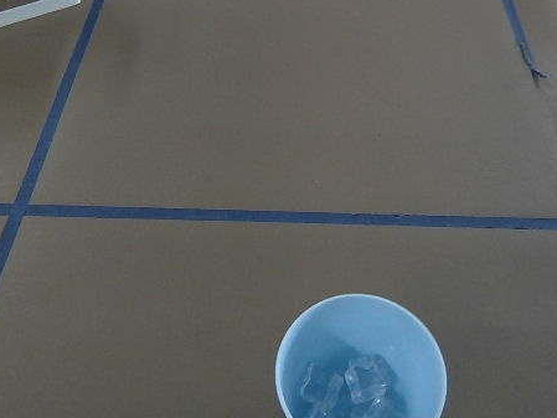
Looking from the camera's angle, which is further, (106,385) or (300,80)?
(300,80)

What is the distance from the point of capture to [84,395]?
0.344 meters

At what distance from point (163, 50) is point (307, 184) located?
193 millimetres

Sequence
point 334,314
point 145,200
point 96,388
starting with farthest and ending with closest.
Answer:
point 145,200, point 96,388, point 334,314

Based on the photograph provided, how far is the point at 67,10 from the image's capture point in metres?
0.546

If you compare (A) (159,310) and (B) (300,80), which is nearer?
(A) (159,310)

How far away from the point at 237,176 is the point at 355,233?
0.099 m

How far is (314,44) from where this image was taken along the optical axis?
51.9 cm

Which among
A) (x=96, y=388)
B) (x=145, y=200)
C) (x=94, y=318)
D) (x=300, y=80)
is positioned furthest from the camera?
(x=300, y=80)

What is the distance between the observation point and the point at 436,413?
0.820 ft

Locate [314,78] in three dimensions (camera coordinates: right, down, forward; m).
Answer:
(0.031, -0.113, 0.493)

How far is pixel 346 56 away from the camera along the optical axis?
0.510 metres

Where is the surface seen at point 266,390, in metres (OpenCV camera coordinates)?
(-0.007, 0.106, 0.344)

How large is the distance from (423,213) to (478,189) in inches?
1.97

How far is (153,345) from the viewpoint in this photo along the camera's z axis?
36.0 centimetres

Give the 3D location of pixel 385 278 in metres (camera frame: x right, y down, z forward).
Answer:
(0.071, 0.046, 0.383)

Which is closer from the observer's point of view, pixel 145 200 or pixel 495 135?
pixel 145 200

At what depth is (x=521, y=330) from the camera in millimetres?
360

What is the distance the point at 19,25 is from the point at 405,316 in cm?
44.8

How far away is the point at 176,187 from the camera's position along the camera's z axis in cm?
42.8

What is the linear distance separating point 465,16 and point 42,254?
427mm

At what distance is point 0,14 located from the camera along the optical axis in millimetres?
525

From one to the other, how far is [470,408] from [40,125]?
1.220ft
